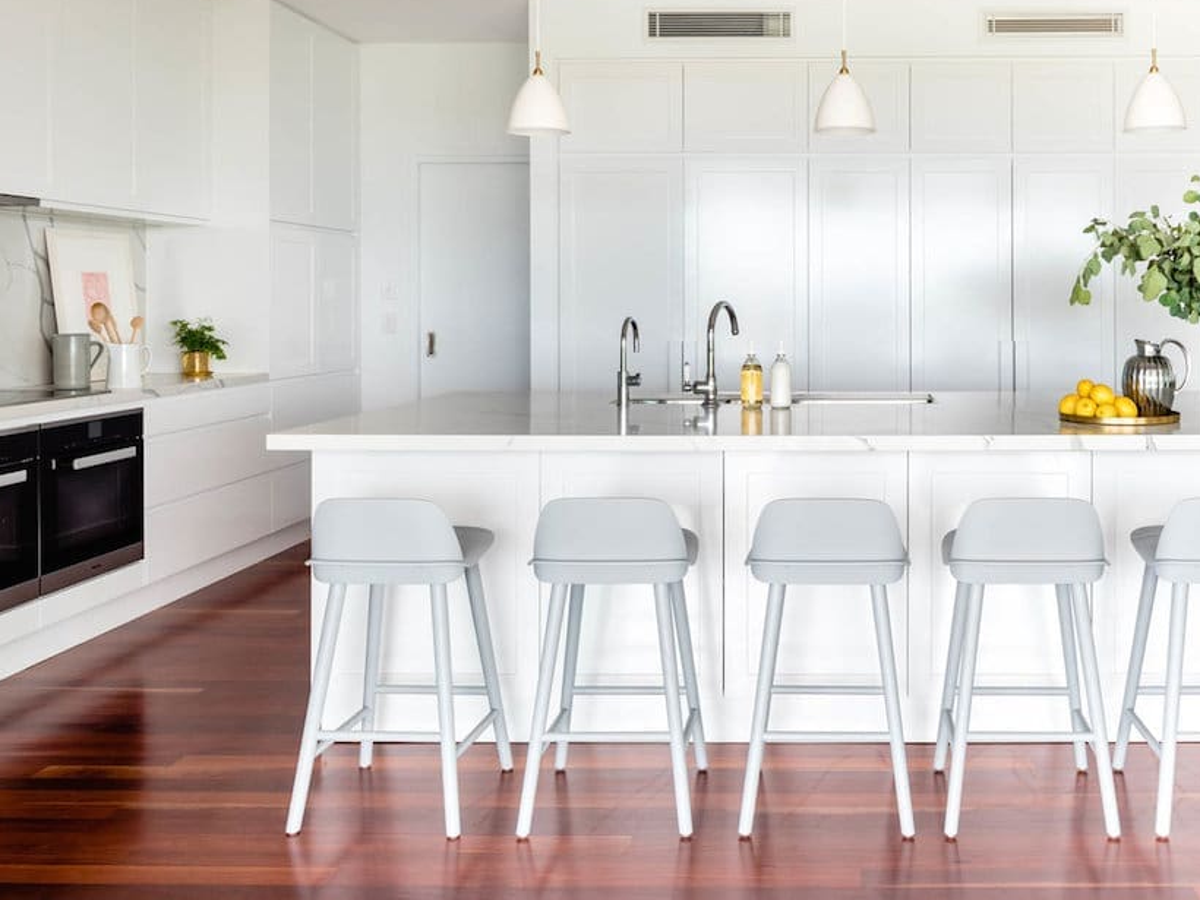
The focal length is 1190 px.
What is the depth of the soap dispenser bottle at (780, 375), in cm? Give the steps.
Edge pixels: (781, 348), (780, 409)
Real size ≈ 19.1 cm
Apparent size = √((781 − 780)² + (409 − 348)²) = 61 px
Depth = focal length × real size / apparent size = 1190 × 19.1 / 61 = 372.6 cm
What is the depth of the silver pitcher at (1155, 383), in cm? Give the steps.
Edge pixels: (1152, 340), (1152, 418)
Real size ≈ 21.3 cm
Apparent size = 418 − 340 = 78 px
Depth = focal length × real size / apparent size = 1190 × 21.3 / 78 = 325.0 cm
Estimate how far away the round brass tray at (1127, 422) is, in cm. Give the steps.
Edge pixels: (1060, 422), (1180, 421)
Real size ≈ 31.8 cm
Apparent size = √((1180 − 1060)² + (422 − 421)²) = 120 px
Depth = focal length × real size / apparent size = 1190 × 31.8 / 120 = 315.4 cm
